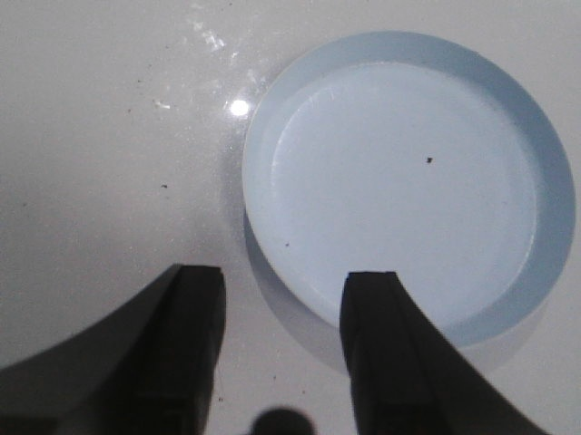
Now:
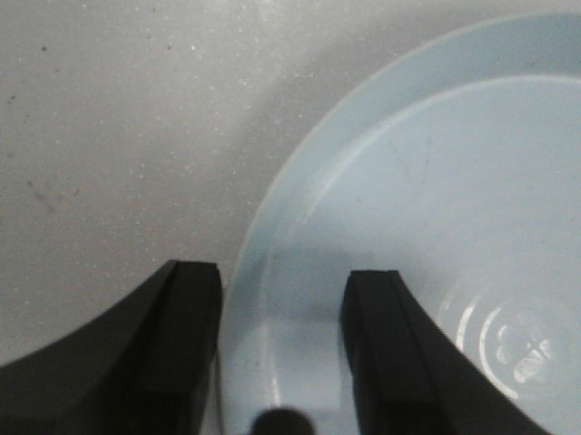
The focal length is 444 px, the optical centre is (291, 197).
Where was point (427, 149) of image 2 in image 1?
[341, 92]
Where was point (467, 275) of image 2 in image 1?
[362, 145]
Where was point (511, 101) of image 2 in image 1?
[379, 75]
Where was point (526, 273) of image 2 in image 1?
[390, 145]
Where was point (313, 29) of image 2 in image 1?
[289, 47]
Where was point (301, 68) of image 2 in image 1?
[283, 61]
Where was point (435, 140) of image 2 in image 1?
[345, 88]
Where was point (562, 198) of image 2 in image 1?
[405, 115]
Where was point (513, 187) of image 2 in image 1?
[382, 109]
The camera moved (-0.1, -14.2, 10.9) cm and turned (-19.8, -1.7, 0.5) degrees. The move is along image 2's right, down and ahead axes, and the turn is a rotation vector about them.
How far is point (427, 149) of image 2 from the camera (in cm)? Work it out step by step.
Same point in image 1: (341, 92)
Lens distortion: small
With the camera's turn undone = (341, 92) rotated by (19.8, 1.7, -0.5) degrees = (362, -94)
Parallax in y = -94 - 149 = -243 px
Pixels from centre = -94 - 197 = -291 px
Depth = (focal length × move down - pixels from centre × move ahead) / parallax = (444 × (-14.2) - (-291) × 10.9) / (-243) = (-6304.8 - (-3171.9)) / (-243) = -3132.9 / (-243) = 12.9 cm
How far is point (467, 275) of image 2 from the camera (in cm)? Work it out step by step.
Same point in image 1: (362, 145)
Lens distortion: small
With the camera's turn undone = (362, 145) rotated by (19.8, 1.7, -0.5) degrees = (383, -26)
Parallax in y = -26 - 275 = -301 px
Pixels from centre = -26 - 197 = -223 px
Depth = (focal length × move down - pixels from centre × move ahead) / parallax = (444 × (-14.2) - (-223) × 10.9) / (-301) = (-6304.8 - (-2430.7)) / (-301) = -3874.1 / (-301) = 12.9 cm
